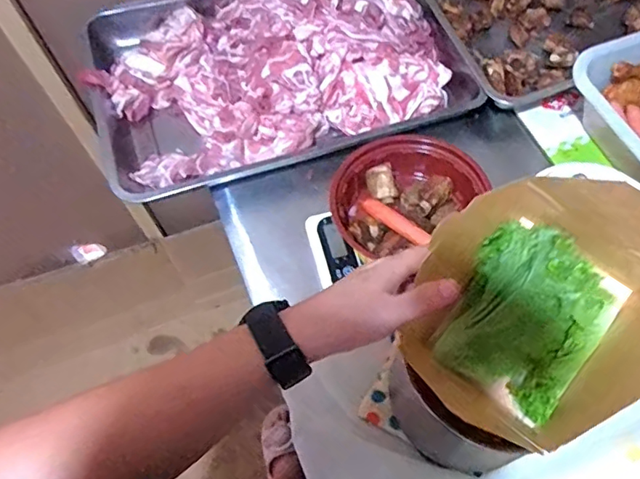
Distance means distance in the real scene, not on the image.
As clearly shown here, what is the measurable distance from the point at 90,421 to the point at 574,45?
779 millimetres

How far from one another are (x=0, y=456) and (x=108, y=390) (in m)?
0.064

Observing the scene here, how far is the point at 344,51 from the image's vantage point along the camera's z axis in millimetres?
700

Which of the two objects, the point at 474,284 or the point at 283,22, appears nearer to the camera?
the point at 474,284

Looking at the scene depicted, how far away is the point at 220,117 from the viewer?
2.324 feet

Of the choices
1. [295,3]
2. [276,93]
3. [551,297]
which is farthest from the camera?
[295,3]

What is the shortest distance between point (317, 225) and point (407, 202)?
118mm

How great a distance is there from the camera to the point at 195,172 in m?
0.701

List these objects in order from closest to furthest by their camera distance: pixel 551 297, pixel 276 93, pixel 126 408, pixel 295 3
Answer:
pixel 126 408 → pixel 551 297 → pixel 276 93 → pixel 295 3

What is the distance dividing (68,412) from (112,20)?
647 millimetres

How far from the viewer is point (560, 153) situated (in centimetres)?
70.1

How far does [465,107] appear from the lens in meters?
0.726

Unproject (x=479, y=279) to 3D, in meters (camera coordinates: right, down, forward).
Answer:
(0.145, 0.036, 0.471)

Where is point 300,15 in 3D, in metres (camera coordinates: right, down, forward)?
(-0.024, -0.306, 0.756)

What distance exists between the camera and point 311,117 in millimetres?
714

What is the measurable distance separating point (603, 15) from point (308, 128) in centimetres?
50.7

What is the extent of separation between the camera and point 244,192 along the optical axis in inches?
28.02

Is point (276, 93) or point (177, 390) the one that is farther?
point (276, 93)

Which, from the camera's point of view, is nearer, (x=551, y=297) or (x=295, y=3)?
(x=551, y=297)

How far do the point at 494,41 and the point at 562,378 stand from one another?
546mm

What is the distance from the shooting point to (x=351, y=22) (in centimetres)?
73.0

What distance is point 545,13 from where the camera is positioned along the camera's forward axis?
815 mm

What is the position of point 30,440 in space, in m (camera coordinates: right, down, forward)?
(-0.164, 0.116, 0.325)
